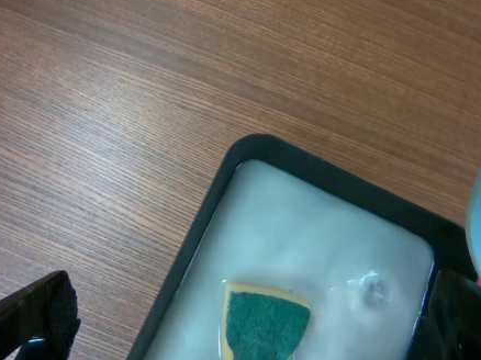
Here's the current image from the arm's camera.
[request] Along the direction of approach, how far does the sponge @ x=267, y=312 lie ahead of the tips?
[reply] 8.9 centimeters
